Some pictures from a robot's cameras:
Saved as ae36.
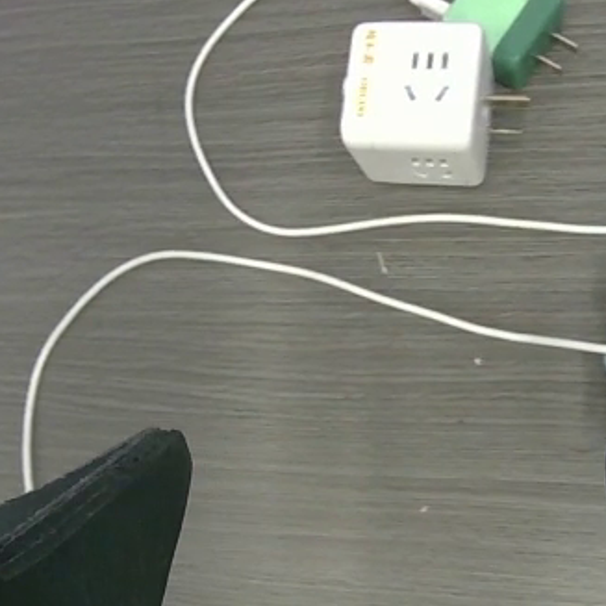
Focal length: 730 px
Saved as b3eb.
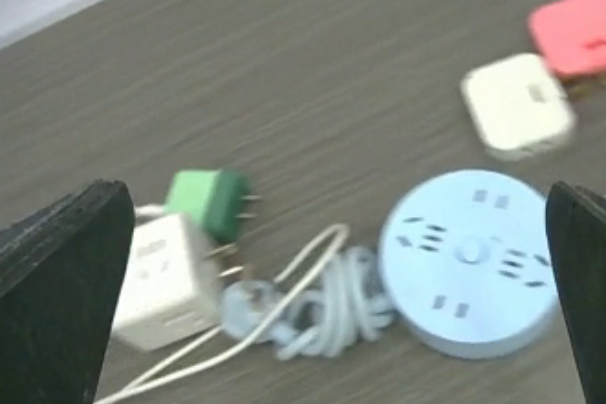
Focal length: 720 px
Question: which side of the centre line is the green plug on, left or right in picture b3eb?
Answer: left

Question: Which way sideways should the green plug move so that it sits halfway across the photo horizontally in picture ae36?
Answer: left

